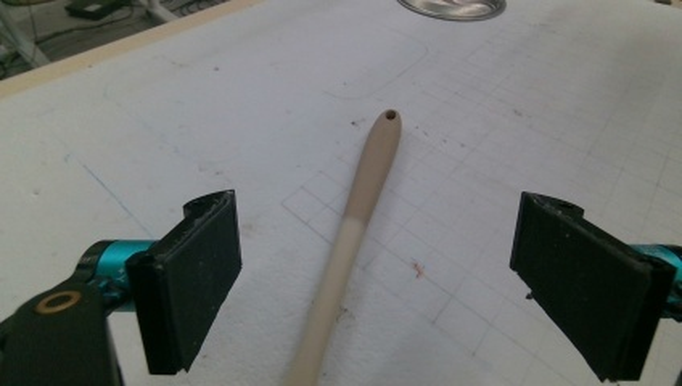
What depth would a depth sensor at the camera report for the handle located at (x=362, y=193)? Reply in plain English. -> Depth: 9.1 in.
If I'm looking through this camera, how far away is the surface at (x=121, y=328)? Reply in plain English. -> Close to 7.0 in.
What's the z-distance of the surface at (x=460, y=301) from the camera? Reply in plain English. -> Looks like 7.6 in.
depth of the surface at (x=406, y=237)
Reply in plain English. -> 8.6 in from the camera.
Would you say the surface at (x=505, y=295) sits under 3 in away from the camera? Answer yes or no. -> no
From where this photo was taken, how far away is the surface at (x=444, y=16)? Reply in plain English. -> Roughly 16.7 in.
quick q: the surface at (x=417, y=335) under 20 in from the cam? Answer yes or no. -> yes
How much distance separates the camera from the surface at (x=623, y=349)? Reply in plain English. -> Estimated at 2.5 in.
